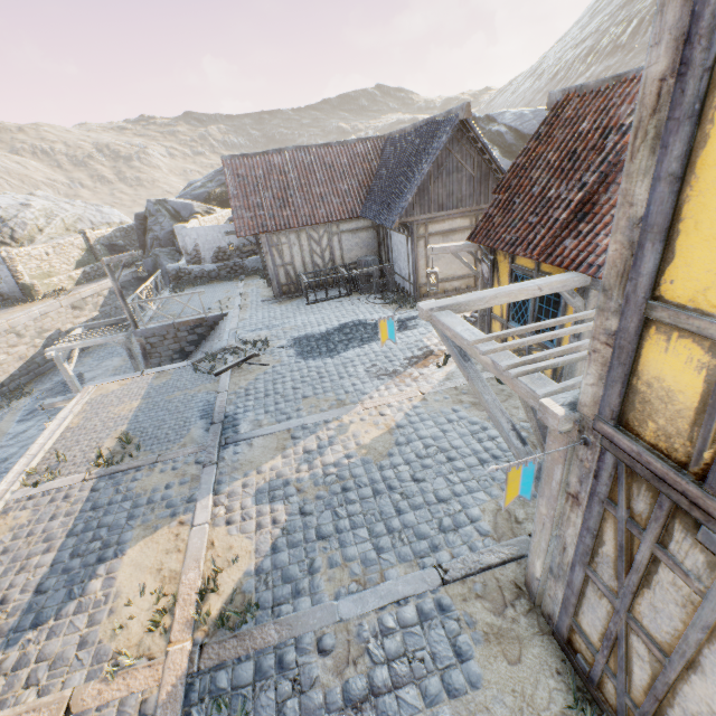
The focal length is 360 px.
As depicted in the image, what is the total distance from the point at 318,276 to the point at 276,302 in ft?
7.22

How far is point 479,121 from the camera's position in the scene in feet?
96.4

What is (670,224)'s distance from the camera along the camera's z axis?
191 centimetres

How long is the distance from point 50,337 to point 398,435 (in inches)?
935

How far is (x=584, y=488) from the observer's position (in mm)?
3037

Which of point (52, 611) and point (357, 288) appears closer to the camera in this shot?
point (52, 611)

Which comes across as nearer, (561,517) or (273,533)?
(561,517)

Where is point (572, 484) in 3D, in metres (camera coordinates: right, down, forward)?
(1.90, 1.13, 3.18)

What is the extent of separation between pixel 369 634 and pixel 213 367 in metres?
8.71

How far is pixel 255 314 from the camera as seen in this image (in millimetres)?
15008

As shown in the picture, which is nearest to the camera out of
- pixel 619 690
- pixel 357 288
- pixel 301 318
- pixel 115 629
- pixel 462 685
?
pixel 619 690

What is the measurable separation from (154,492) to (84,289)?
2275 cm

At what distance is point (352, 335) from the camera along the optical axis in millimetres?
11977

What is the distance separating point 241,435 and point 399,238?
9.88 metres

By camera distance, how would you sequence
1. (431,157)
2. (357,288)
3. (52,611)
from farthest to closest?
(357,288) → (431,157) → (52,611)

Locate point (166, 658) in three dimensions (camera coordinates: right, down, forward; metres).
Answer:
(-2.30, 3.61, 4.30)

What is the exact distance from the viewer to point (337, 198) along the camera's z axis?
16.0 metres

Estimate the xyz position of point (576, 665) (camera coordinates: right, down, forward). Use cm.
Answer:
(226, 318, 371)

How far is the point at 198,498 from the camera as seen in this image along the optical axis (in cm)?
645

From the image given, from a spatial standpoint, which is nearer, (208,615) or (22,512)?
(208,615)

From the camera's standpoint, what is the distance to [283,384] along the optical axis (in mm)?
9719

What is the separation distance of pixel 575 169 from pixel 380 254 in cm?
1043

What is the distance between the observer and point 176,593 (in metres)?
4.97
